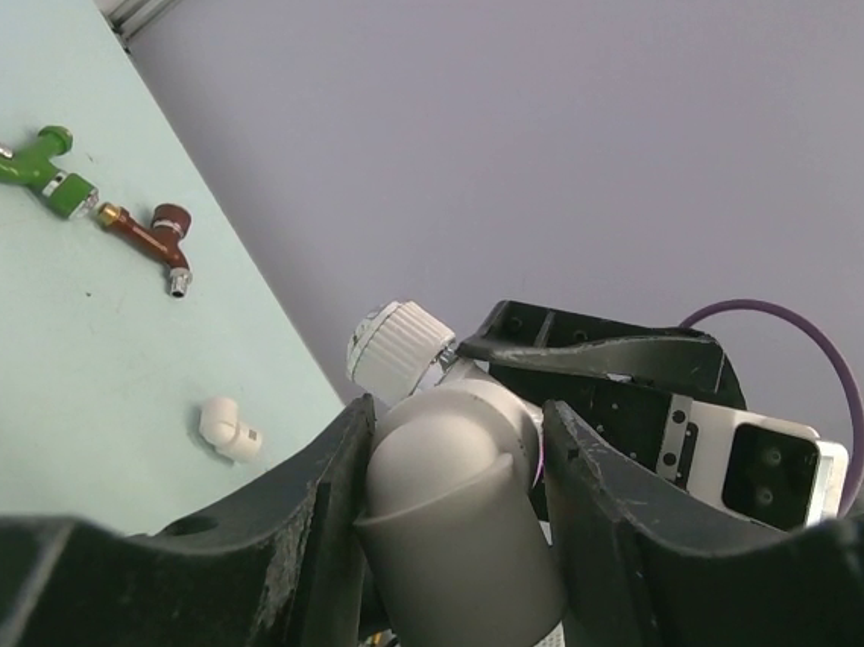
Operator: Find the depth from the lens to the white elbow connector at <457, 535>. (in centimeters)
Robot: 11.3 centimeters.
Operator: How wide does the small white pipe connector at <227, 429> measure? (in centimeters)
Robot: Something like 3.6 centimeters.
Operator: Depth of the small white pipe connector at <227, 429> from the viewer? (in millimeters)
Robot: 576 millimeters from the camera.
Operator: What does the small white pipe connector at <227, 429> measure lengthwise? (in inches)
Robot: around 2.8 inches
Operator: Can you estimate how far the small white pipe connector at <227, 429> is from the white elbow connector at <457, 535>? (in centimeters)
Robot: They're about 52.1 centimeters apart.
